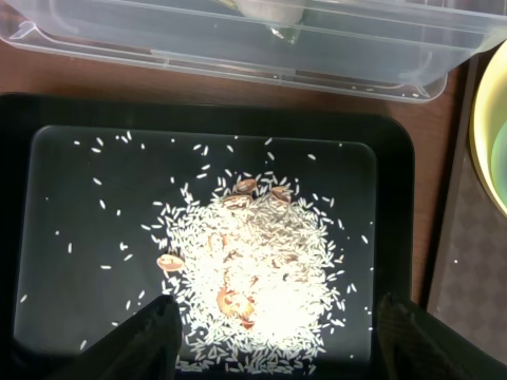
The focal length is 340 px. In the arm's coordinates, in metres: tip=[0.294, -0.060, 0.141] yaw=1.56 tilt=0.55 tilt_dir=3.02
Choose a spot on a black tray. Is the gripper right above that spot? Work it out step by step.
Black tray: pixel (6, 121)
Going straight down, the gripper lands at: (259, 258)
Offset right in the image ≈ -0.164 m
Offset up in the image ≈ 0.087 m
Image right, in the arm's axes = (cos(yaw), sin(yaw)) = (cos(1.56), sin(1.56)) = (0.011, 1.000)
Image up, in the arm's axes = (-sin(yaw), cos(yaw)) = (-1.000, 0.011)
Move = offset right × image right + offset up × image up = -0.164 × (0.011, 1.000) + 0.087 × (-1.000, 0.011) = (-0.089, -0.163) m
Target = tip + move = (0.294, -0.060) + (-0.089, -0.163) = (0.205, -0.223) m
Length of the move = √((-0.089)² + (-0.163)²) = 0.186 m
Lined up (within 0.02 m)? 0.186 ≥ 0.02, so no
